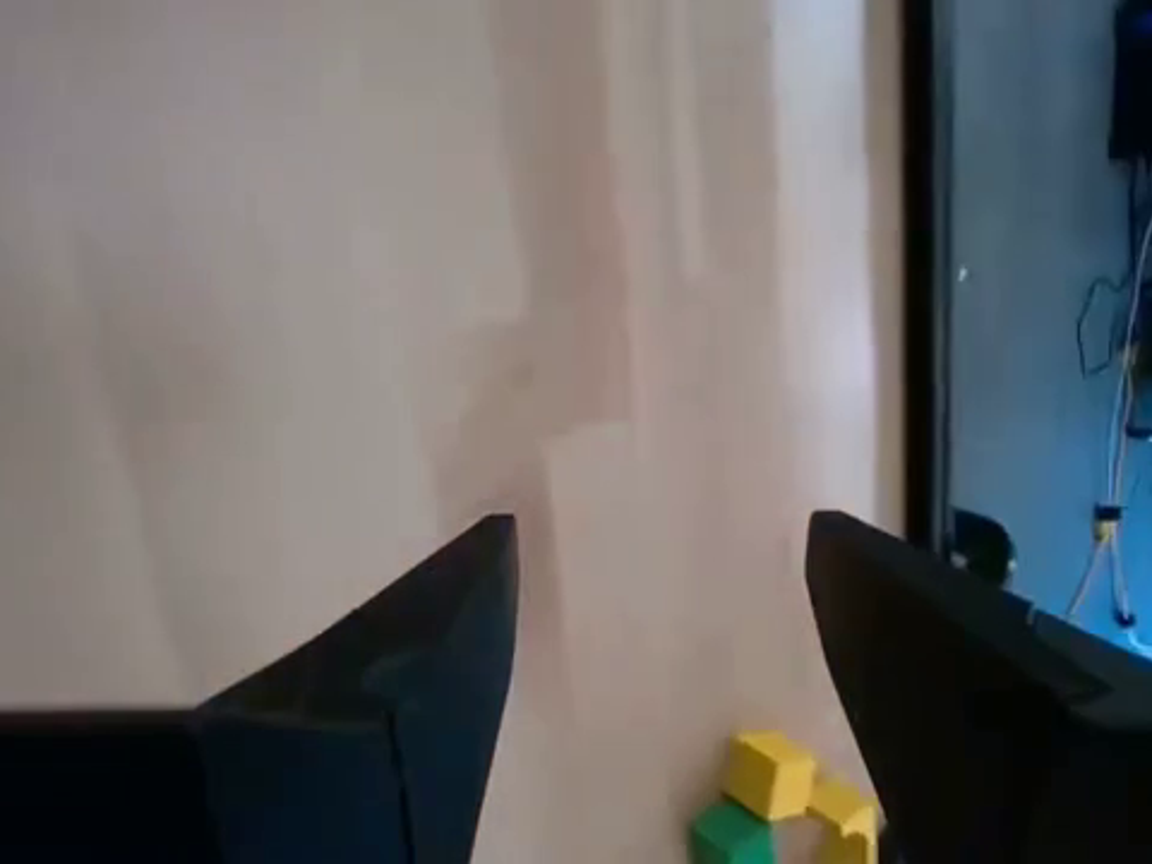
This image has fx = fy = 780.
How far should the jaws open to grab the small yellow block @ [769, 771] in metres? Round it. I'd put it at 0.04 meters.
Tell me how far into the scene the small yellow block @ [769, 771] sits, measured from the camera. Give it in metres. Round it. 0.38 meters.
